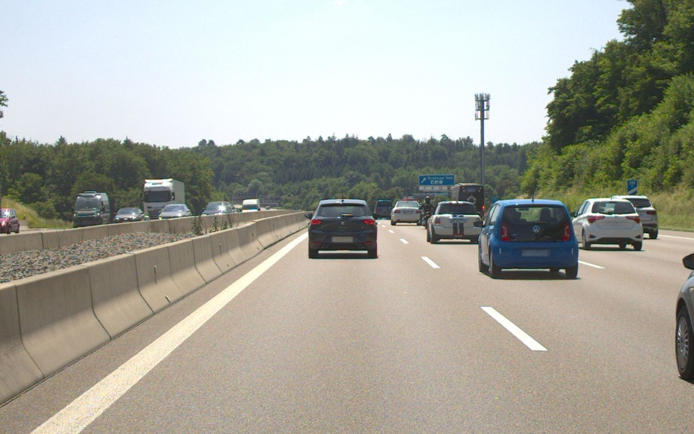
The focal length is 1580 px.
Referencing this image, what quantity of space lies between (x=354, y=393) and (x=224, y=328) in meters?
5.91

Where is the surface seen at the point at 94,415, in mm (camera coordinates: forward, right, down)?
(10818, -1722, 1344)

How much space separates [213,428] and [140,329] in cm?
753

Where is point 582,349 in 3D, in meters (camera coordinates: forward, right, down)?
(15.28, 2.28, 1.28)

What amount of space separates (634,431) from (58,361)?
515 centimetres

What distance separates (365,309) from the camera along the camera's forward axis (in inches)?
810

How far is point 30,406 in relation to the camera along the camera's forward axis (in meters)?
11.3

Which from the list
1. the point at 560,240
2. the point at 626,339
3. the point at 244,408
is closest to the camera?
the point at 244,408

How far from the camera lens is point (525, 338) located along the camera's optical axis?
16.6 meters

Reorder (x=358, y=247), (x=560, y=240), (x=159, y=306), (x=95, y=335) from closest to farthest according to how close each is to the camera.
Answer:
(x=95, y=335) → (x=159, y=306) → (x=560, y=240) → (x=358, y=247)

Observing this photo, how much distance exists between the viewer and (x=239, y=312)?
2016 cm

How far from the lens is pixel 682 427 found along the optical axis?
1027 centimetres

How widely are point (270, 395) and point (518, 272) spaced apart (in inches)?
646

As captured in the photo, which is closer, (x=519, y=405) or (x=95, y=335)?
(x=519, y=405)

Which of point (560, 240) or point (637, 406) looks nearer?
point (637, 406)

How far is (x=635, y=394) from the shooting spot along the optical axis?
12.0 m

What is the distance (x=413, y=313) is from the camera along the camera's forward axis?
1997 cm

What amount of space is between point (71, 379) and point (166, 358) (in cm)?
169

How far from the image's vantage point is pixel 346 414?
10.9 meters

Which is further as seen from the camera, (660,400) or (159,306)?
(159,306)

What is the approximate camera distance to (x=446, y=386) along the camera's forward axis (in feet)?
40.9

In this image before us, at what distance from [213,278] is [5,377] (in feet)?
48.4

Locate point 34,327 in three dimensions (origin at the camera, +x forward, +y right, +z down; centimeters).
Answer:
(1274, -251, 88)
